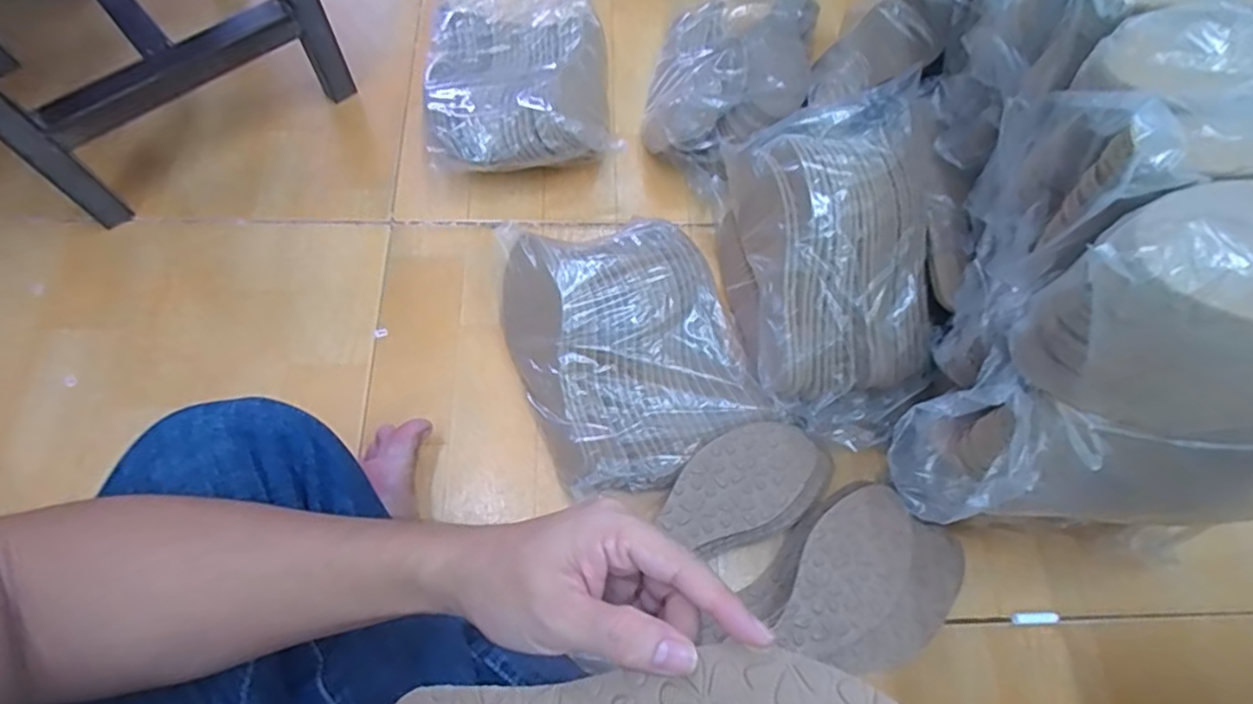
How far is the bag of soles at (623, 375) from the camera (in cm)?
60.2
